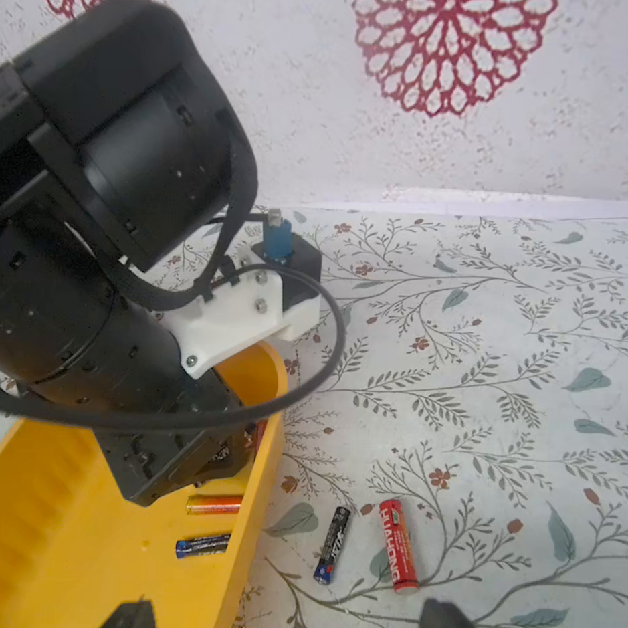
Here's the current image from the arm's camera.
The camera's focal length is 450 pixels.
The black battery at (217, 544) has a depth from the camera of 0.27 m.
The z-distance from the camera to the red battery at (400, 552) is 0.25 m.
